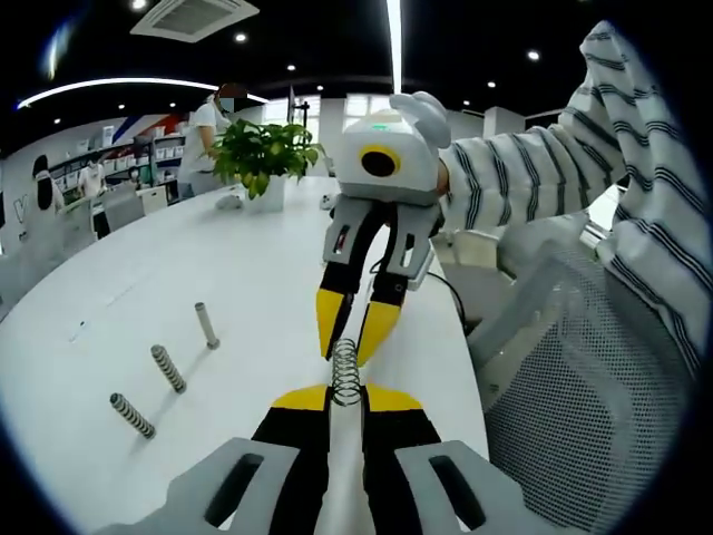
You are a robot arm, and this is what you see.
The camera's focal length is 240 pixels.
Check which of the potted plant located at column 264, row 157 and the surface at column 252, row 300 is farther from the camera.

The potted plant located at column 264, row 157.

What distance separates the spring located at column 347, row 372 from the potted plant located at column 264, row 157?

26.9 inches.

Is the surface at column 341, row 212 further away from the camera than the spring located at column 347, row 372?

Yes.

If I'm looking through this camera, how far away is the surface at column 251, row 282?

14.0 inches.

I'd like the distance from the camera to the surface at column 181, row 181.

44.1 inches.

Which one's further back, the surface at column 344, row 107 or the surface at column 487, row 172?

The surface at column 344, row 107.

